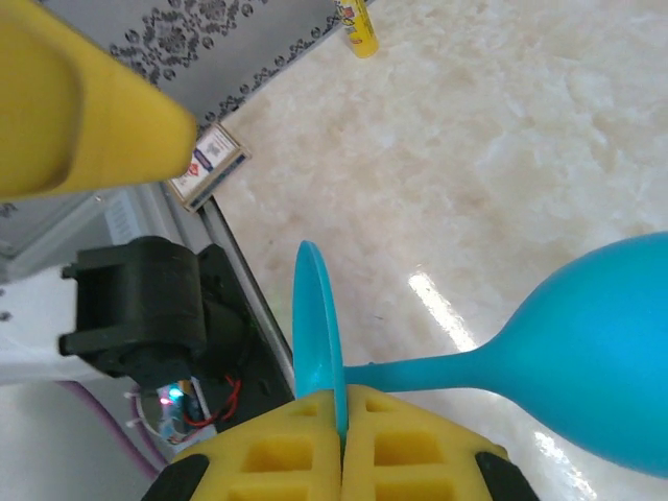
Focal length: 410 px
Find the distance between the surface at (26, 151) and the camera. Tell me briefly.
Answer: About 9.3 cm.
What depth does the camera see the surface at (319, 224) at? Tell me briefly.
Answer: It's about 37.9 cm away.
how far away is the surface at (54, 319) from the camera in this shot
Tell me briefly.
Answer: Estimated at 23.0 cm.
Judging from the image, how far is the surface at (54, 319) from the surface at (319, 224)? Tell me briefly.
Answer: It comes to 21.8 cm.
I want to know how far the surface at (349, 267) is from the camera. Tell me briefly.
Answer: Roughly 35.3 cm from the viewpoint.
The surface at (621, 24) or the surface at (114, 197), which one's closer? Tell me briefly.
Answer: Should be the surface at (621, 24).
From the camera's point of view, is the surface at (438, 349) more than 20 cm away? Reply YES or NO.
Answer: YES
